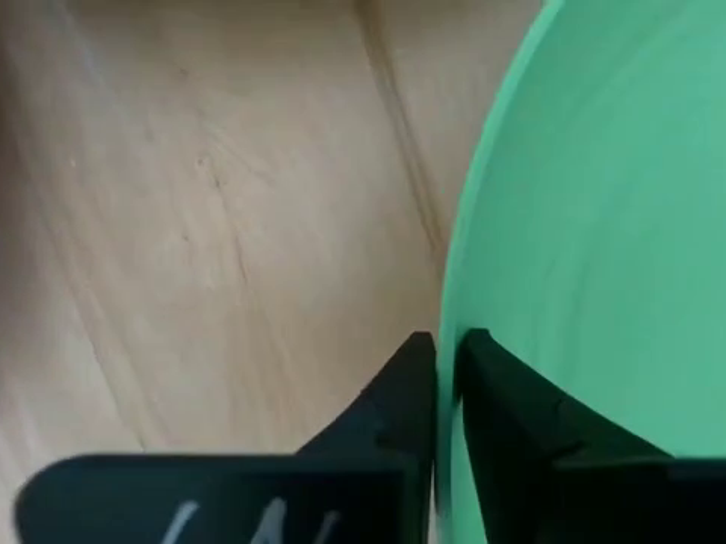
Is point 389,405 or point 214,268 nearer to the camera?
point 389,405

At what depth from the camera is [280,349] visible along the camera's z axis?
0.416ft

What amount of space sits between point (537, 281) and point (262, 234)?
0.07m

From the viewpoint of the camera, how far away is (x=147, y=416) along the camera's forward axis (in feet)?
0.43

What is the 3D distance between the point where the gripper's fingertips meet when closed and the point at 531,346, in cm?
2.2

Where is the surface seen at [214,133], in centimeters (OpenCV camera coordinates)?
(-3.7, -3.4, 12.5)

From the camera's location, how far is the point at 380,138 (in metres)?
0.12

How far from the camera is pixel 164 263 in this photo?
128 mm

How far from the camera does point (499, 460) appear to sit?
7.2 centimetres

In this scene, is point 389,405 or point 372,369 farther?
point 372,369

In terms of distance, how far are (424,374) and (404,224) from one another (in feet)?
0.16

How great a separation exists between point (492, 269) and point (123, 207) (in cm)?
9.3

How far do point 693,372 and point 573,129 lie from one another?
7.1cm

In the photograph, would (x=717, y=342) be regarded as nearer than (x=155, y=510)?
No

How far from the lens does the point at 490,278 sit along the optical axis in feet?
0.35

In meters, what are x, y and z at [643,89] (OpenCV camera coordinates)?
(0.064, -0.042, 0.108)

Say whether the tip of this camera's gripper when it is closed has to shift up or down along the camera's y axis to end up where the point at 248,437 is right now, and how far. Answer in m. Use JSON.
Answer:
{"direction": "down", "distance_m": 0.023}

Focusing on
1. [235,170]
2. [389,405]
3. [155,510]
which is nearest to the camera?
[155,510]

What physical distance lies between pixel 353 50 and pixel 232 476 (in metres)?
0.11

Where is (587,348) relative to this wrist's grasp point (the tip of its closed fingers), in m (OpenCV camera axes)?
(0.037, -0.001, 0.009)

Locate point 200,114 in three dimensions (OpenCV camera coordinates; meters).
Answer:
(-0.040, -0.039, 0.125)

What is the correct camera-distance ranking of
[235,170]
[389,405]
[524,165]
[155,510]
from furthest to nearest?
[235,170], [524,165], [389,405], [155,510]

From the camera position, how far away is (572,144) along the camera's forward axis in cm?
10.7

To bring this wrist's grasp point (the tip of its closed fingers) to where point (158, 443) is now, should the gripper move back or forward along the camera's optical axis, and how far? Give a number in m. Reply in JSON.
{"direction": "forward", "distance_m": 0.023}

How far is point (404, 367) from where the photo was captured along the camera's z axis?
3.35 inches

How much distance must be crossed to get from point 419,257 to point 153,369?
0.07 metres

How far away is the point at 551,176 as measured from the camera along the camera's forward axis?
0.351 feet
